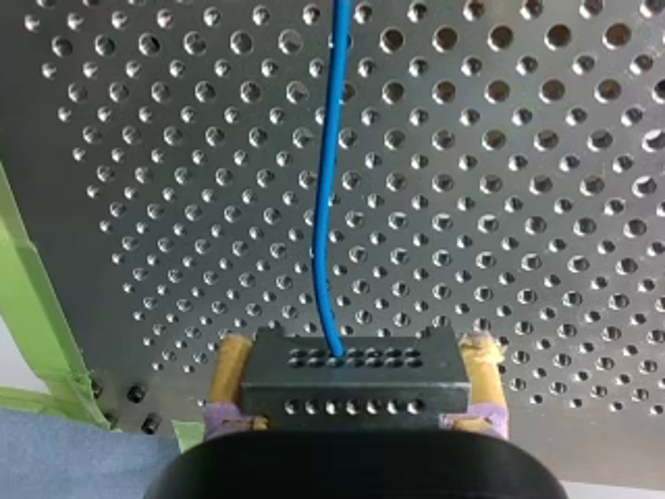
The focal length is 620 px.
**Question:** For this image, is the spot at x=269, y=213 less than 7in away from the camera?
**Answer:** no

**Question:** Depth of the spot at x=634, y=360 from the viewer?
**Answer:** Its depth is about 30.2cm.

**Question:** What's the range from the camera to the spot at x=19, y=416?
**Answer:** That's 46.5cm.

